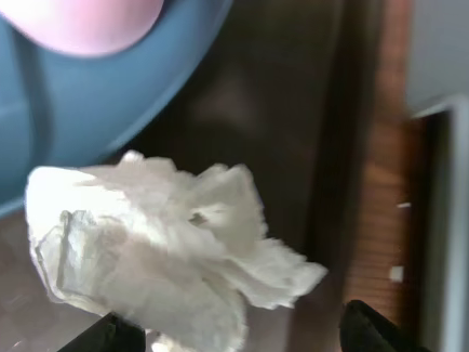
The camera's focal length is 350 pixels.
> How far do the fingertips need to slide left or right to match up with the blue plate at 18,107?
left 78 mm
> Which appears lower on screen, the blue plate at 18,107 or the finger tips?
the finger tips
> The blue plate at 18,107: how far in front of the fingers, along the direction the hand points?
55 mm
